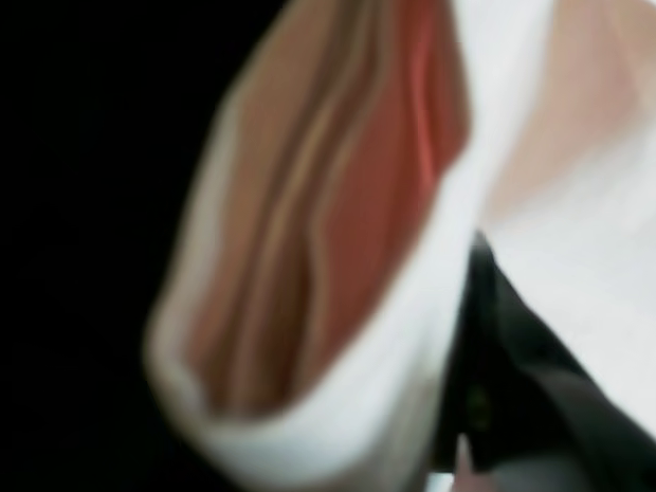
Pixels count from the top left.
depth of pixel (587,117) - 14 cm
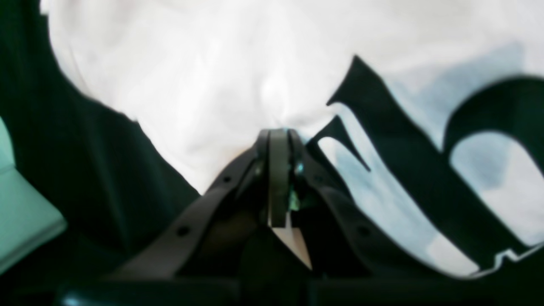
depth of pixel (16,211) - 25 cm
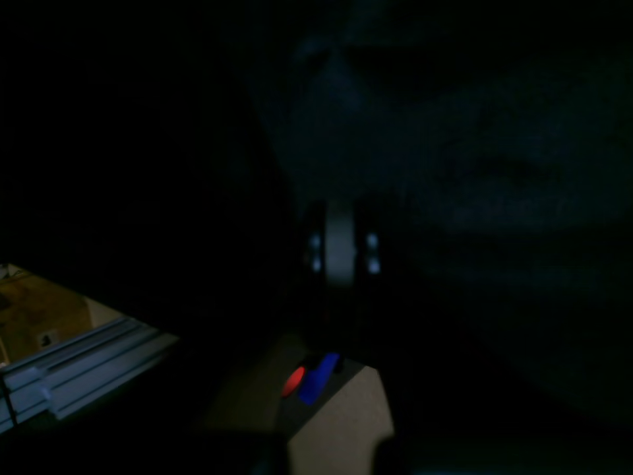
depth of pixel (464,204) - 16 cm
